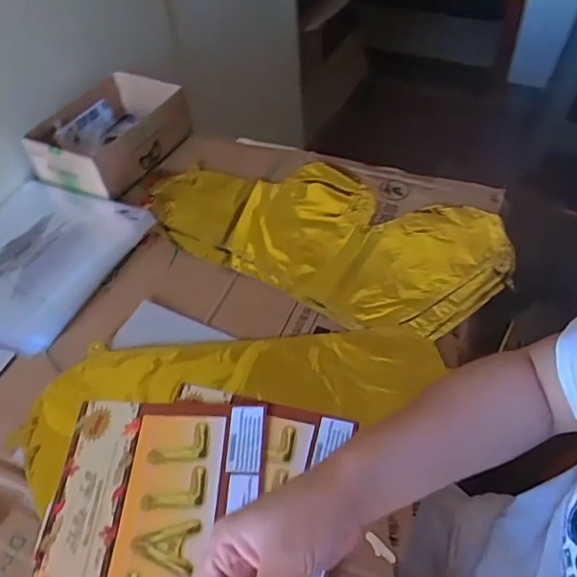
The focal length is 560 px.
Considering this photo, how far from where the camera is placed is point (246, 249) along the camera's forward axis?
2.142ft

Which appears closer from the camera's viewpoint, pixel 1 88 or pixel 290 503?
pixel 290 503

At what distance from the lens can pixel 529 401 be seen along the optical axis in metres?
0.402

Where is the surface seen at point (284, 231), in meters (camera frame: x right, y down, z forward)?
(-0.005, -0.070, 0.679)

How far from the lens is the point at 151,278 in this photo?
2.094 ft

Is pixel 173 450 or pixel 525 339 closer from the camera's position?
pixel 173 450

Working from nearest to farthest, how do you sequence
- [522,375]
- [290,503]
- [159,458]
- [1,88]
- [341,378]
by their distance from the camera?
[290,503] < [522,375] < [159,458] < [341,378] < [1,88]

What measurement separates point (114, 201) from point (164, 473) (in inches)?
15.08

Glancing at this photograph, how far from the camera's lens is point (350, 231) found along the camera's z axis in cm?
67.8

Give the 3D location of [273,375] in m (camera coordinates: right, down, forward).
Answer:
(-0.015, 0.086, 0.549)

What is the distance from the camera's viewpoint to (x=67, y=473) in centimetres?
46.5

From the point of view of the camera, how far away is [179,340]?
56.5cm

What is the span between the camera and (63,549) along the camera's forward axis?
1.397 feet

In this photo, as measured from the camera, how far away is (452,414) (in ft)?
1.252

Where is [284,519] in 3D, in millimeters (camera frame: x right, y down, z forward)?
(-2, 125, 302)

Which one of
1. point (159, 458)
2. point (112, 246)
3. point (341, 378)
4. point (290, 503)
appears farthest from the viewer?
point (112, 246)

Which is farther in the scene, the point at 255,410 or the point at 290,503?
the point at 255,410

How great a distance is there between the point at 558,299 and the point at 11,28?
1.044 meters

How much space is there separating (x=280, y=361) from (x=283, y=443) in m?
0.097

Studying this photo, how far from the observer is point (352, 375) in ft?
1.794

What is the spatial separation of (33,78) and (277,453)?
92.6 cm

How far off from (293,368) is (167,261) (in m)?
0.204

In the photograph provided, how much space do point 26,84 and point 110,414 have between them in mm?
832
